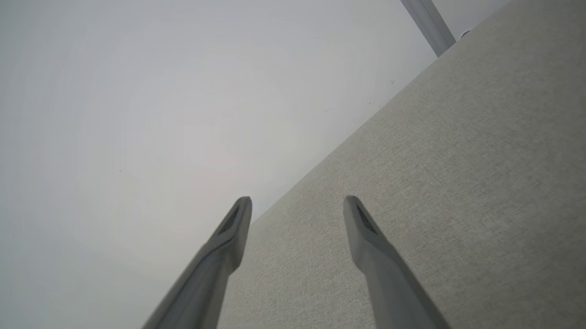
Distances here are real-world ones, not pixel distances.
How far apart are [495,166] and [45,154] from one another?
0.928 m

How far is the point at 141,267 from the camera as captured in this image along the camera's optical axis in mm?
858

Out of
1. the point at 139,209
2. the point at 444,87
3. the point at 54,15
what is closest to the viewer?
the point at 444,87

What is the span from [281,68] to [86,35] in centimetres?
44.9

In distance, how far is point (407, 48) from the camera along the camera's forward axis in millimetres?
504

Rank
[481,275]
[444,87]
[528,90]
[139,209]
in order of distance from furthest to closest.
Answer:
[139,209] → [444,87] → [528,90] → [481,275]

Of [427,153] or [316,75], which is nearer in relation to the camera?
[427,153]

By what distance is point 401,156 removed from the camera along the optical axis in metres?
0.267

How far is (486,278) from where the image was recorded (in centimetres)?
14.4

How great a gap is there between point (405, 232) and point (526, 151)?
4.44 inches

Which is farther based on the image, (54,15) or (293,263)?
(54,15)

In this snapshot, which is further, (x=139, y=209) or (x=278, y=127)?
(x=139, y=209)

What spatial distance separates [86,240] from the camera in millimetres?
789

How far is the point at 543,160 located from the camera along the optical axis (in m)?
0.155

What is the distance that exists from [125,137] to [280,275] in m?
0.575

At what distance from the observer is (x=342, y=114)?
1.893 feet

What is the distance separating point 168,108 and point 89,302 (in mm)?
1013

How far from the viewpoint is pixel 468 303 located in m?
0.145

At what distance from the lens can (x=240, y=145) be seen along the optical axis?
61.9 cm

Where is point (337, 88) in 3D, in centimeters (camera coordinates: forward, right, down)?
(54.7, 11.0, -18.8)

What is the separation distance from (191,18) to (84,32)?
0.254 m

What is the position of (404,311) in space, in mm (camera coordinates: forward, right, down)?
(62, 31, 40)

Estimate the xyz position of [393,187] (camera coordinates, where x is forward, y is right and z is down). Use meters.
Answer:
(0.246, 0.110, 0.023)
